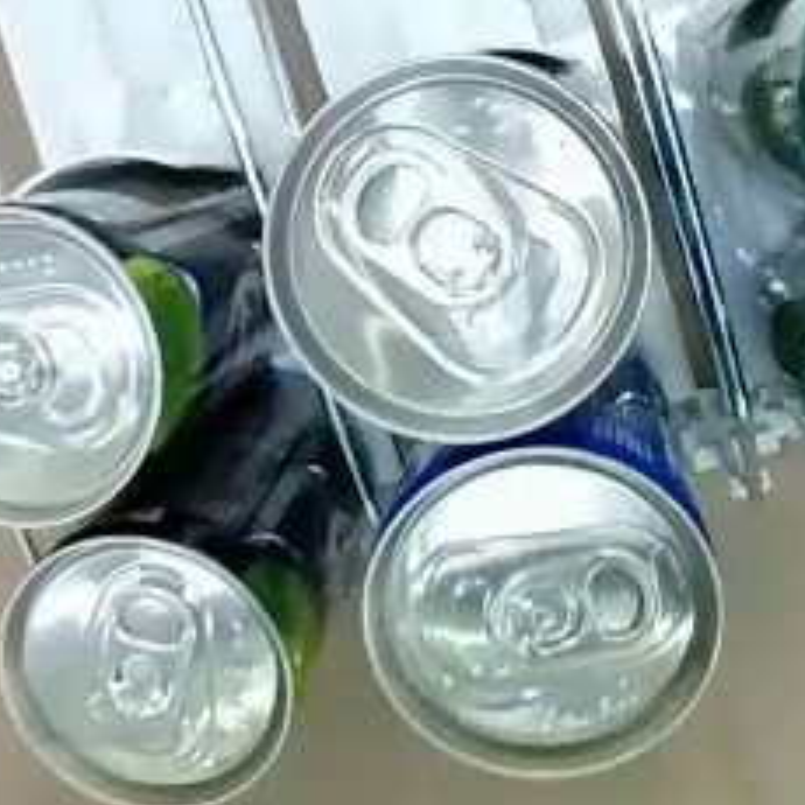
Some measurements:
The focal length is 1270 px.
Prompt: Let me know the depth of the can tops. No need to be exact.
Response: about 16 cm

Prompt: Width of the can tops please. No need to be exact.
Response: about 5 cm

